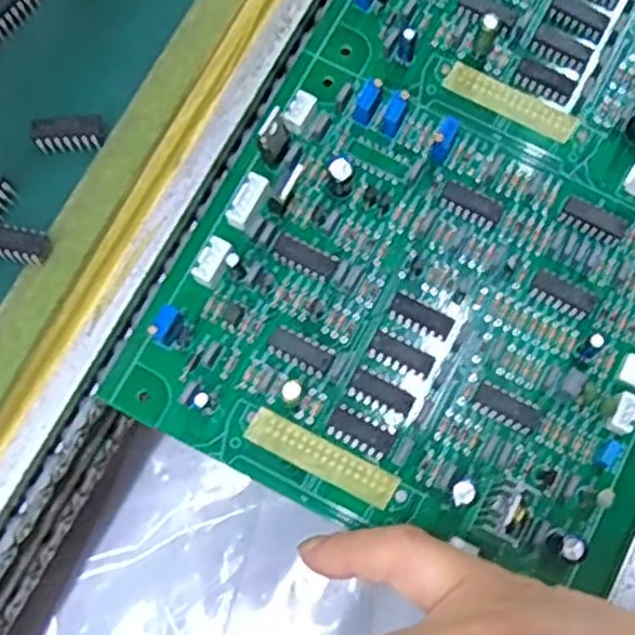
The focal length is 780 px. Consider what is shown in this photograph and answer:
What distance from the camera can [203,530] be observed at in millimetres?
301

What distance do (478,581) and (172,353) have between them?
106 millimetres

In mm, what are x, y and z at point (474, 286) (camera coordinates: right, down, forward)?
(46, -9, 227)

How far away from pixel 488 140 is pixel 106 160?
0.112 metres

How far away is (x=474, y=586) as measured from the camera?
17.2 cm

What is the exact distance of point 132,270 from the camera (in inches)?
8.89

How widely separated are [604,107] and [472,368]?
0.092 meters

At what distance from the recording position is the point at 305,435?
0.216 metres

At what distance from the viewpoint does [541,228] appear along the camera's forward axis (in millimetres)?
231

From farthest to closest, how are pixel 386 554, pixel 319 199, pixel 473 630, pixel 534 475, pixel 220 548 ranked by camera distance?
pixel 220 548 > pixel 319 199 > pixel 534 475 > pixel 386 554 > pixel 473 630

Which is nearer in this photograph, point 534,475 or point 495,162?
point 534,475

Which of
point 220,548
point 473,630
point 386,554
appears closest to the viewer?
point 473,630

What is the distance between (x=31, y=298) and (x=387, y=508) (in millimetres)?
112

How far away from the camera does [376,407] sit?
0.711 ft

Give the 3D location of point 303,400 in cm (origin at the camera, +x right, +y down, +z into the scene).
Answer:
(-0.4, 2.4, 21.8)

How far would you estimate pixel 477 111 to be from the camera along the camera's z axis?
24.2 centimetres

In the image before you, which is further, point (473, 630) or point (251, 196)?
point (251, 196)

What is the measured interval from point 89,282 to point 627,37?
0.180m

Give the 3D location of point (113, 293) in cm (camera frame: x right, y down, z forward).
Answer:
(-5.7, -0.6, 22.3)

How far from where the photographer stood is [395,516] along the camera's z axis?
209 millimetres

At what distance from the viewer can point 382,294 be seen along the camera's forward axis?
227 millimetres

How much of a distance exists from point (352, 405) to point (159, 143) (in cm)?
9.1
